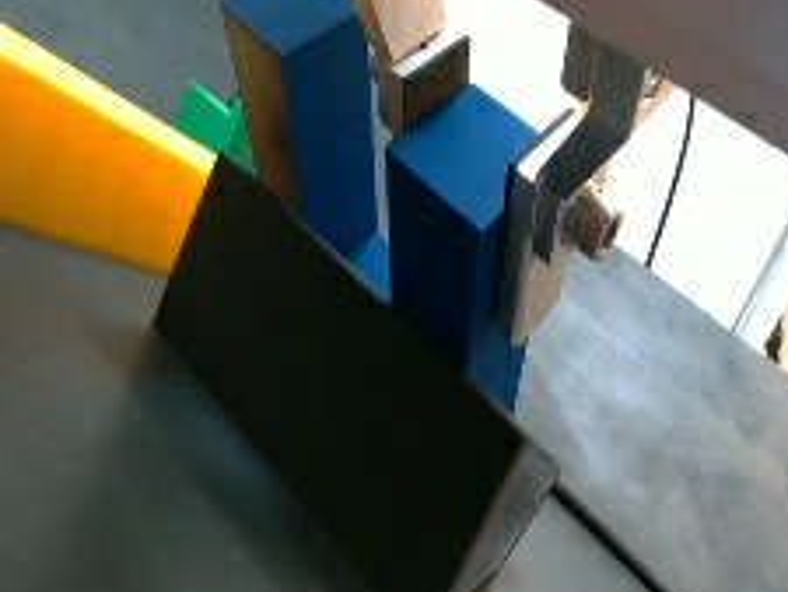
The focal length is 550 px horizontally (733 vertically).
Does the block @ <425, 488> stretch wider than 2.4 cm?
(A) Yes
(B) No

(A) Yes

